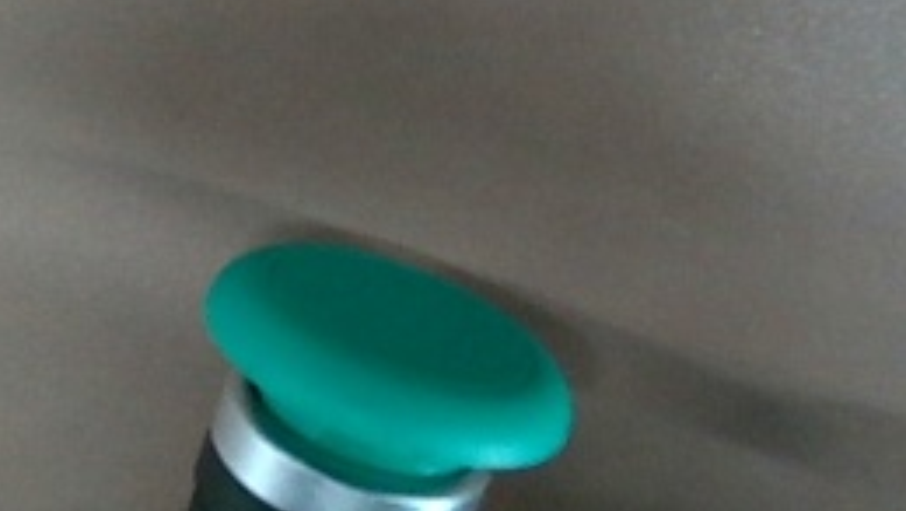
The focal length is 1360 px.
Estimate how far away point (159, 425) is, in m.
0.167
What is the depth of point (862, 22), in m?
0.147
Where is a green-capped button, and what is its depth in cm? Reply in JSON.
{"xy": [411, 386], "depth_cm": 13.1}
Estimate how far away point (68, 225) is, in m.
0.163
